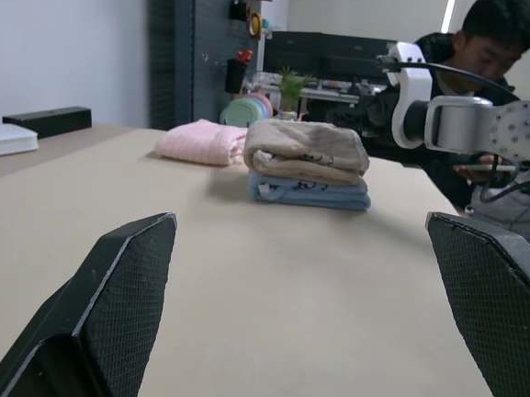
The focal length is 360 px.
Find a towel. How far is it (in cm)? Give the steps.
Location: (321, 153)
Opposite edges: (247, 143), (368, 158)
Apparent span = sqrt((368 - 247)^2 + (158 - 143)^2) = 122 px
Actual span: about 15.2 cm
Distance from the camera = focal length * actual span / apparent span = 360 * 15.2 / 122 = 44.9 cm
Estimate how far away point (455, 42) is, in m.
0.884
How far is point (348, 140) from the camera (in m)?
0.478
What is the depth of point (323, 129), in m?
0.499
